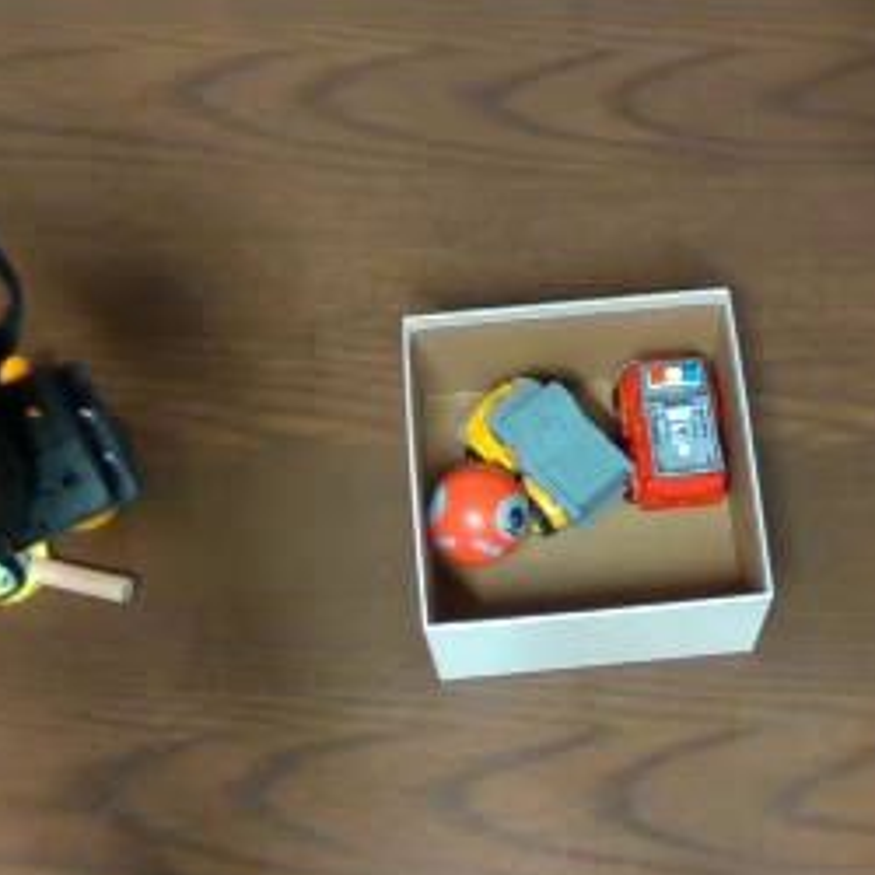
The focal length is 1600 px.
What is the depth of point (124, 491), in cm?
69.8
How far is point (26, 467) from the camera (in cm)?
65.6
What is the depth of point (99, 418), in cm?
69.5
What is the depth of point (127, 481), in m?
0.698
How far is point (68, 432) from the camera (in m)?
0.674
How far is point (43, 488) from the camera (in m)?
0.675
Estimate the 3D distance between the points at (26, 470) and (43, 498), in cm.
2.3
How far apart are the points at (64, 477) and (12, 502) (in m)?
0.044
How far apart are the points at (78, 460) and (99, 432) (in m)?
0.024
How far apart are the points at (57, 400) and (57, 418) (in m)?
0.007
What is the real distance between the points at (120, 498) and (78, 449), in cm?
3.3
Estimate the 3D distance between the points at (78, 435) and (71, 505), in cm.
3.0
